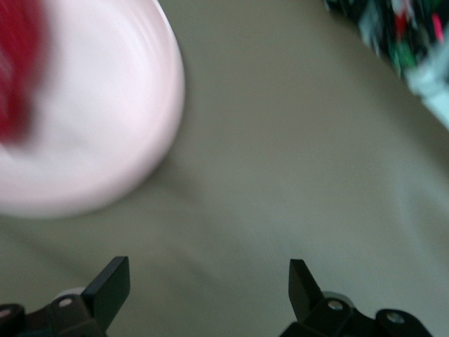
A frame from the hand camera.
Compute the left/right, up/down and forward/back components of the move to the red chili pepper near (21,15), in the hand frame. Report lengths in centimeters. left: 13.9 cm, up: 17.2 cm and forward: 4.8 cm
